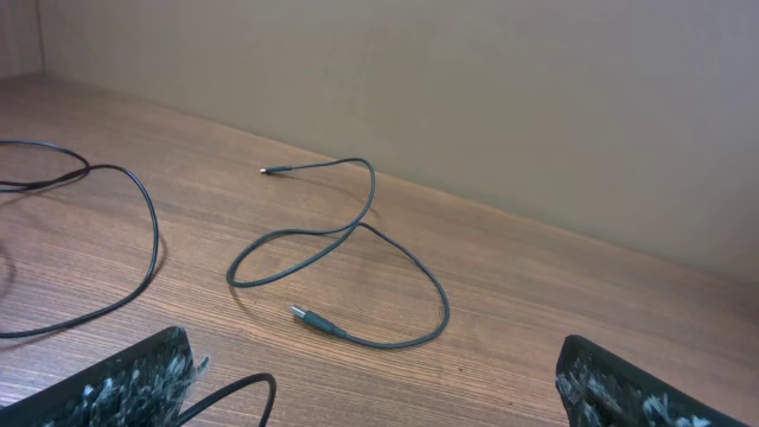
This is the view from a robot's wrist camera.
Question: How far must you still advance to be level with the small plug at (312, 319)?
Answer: 17.6 centimeters

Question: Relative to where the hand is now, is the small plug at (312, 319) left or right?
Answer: left

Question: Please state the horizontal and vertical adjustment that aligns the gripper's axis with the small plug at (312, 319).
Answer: left 5.6 centimeters; down 14.6 centimeters

